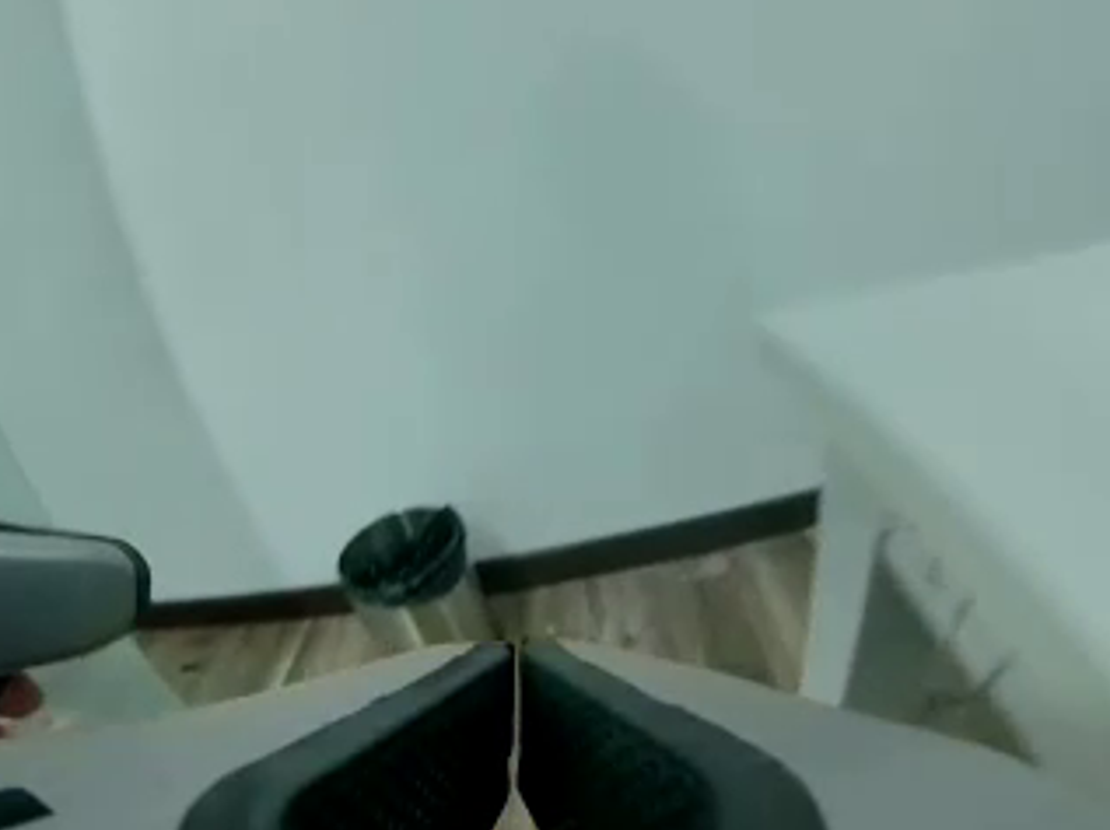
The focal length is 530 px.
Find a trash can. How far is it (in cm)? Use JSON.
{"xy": [407, 541], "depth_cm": 100.5}
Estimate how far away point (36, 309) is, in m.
0.934
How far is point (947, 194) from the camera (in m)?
0.819
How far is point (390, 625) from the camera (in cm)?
86.4
